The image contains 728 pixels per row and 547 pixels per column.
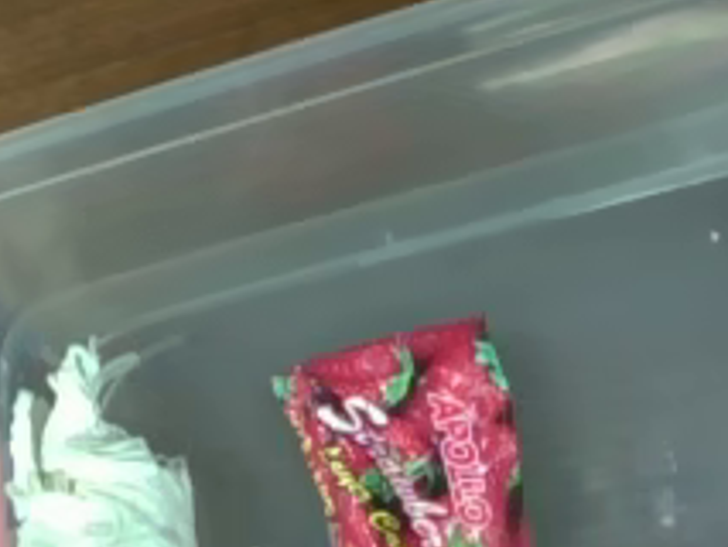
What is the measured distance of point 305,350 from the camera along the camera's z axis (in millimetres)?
314

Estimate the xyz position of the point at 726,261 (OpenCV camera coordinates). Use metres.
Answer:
(0.091, -0.003, 0.321)

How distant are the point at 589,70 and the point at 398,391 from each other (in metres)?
0.090

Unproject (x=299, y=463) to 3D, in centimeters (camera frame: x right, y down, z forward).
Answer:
(-1.8, 5.1, 30.3)

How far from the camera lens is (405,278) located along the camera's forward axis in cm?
32.1

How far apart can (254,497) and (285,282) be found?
0.062 metres

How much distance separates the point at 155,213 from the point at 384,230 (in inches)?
2.86

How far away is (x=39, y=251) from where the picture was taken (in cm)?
27.2

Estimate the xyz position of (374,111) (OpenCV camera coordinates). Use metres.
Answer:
(0.001, -0.035, 0.251)

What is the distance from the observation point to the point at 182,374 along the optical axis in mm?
312

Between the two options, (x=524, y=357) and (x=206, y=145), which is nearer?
(x=206, y=145)

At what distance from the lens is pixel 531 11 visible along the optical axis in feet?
0.780

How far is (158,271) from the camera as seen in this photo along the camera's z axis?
31.1cm

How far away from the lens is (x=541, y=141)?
298mm

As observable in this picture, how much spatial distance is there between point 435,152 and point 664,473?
9.8 centimetres

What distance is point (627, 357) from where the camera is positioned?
0.313m

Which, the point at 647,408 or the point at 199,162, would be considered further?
the point at 647,408

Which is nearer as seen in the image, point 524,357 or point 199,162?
point 199,162

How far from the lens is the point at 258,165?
0.857ft

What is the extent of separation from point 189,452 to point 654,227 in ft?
0.454

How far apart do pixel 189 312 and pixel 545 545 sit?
0.365 ft
